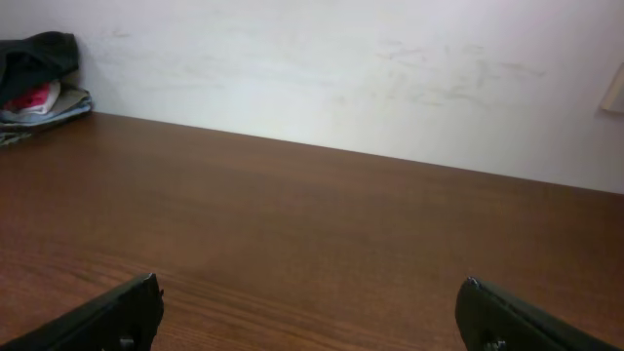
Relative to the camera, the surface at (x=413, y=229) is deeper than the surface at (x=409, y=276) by 75 millimeters.
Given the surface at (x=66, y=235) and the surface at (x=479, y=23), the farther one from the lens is the surface at (x=479, y=23).
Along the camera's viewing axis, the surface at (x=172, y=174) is 502 millimeters out.
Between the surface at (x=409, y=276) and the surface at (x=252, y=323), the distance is 174 millimeters.
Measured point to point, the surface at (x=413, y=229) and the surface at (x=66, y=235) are 423 millimeters apart.
